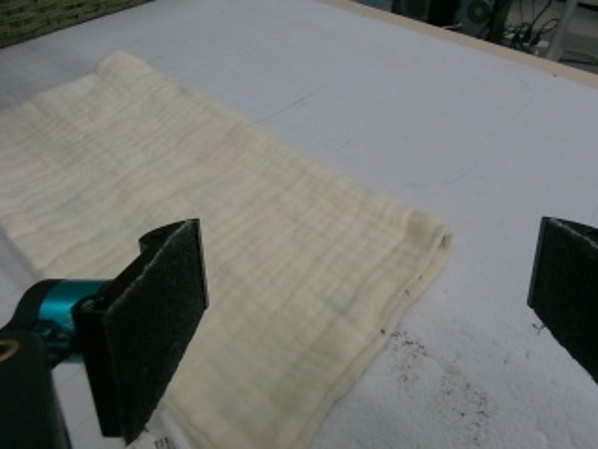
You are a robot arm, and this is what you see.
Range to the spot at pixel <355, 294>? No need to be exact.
19 centimeters from the camera.
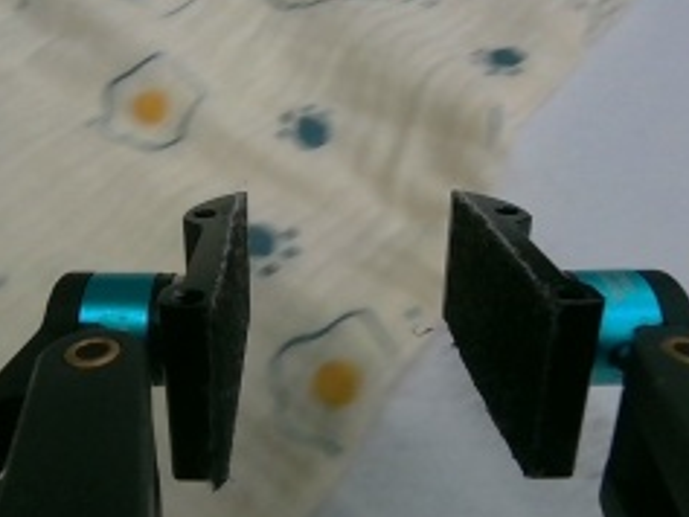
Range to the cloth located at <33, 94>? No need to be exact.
16 centimeters from the camera.
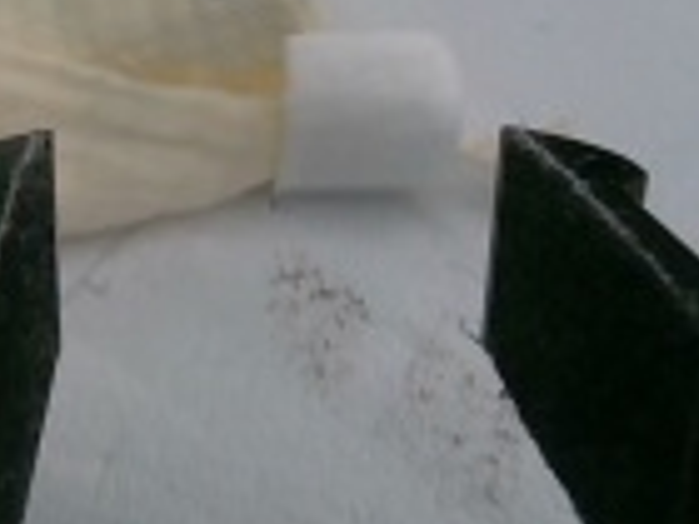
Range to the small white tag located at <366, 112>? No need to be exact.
19 centimeters from the camera.
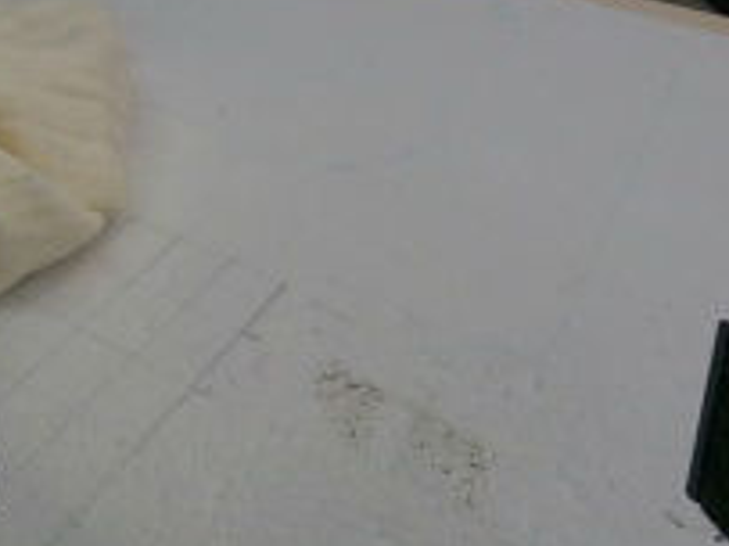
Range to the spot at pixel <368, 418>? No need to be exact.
20 centimeters from the camera.
